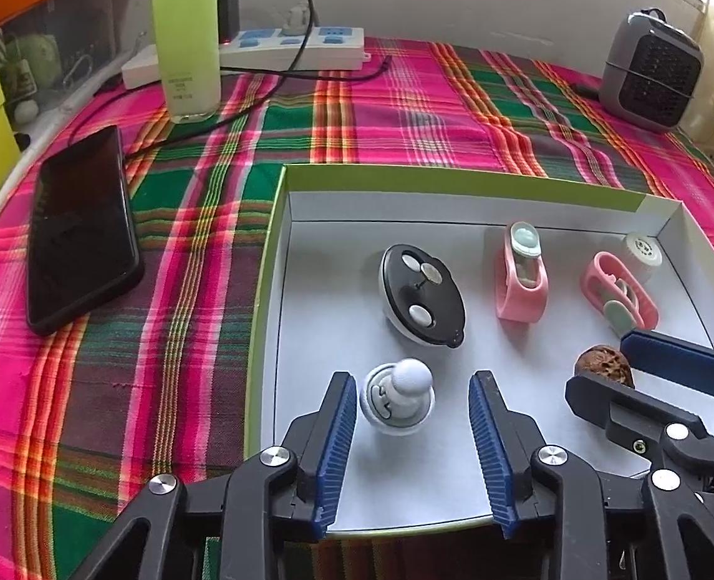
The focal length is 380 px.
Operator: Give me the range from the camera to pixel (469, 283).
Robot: 173 millimetres from the camera.
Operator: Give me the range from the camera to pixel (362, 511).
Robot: 115 millimetres from the camera.
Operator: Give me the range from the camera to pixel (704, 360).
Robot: 100 millimetres from the camera.
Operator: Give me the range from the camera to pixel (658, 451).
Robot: 79 millimetres from the camera.
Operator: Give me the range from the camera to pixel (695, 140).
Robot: 466 millimetres from the camera.
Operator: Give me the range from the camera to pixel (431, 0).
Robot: 418 millimetres from the camera.
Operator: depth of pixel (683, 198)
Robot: About 242 millimetres.
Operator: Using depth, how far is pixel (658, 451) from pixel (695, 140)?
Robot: They're about 740 millimetres apart.
